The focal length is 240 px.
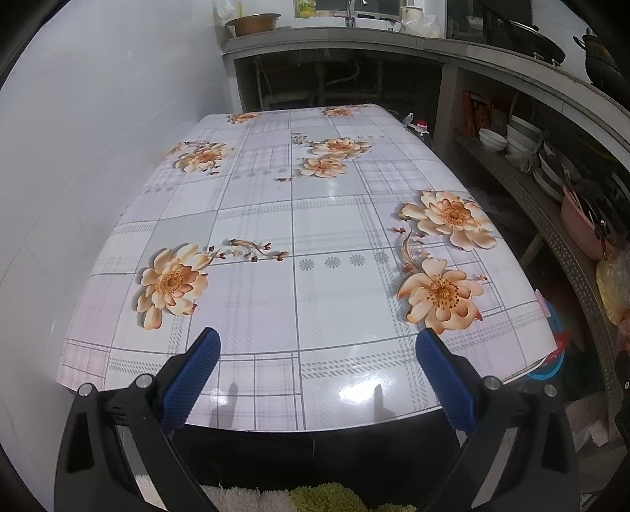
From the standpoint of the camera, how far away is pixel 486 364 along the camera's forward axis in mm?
153

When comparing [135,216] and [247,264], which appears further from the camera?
[135,216]

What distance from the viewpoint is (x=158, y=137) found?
432 mm

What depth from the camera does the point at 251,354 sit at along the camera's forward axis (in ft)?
0.579

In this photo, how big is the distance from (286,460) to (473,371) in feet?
0.462

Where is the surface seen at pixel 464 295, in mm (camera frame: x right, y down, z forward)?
(142, 29, 197)

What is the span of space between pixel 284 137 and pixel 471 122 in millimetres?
849

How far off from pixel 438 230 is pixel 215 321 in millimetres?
253

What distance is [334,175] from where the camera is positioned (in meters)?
0.336

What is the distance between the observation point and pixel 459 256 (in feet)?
0.742

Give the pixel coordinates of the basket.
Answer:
[557, 360]

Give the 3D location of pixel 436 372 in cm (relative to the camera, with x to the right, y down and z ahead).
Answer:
(5.0, 4.4, 8.3)

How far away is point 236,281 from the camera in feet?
0.732

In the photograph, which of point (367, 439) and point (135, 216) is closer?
point (367, 439)

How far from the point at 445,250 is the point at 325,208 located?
0.147 metres

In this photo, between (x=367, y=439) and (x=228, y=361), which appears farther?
(x=228, y=361)

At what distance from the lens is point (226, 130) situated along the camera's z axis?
521 mm

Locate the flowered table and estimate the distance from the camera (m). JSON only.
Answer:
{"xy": [299, 221], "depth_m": 0.274}

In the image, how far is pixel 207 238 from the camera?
10.41 inches
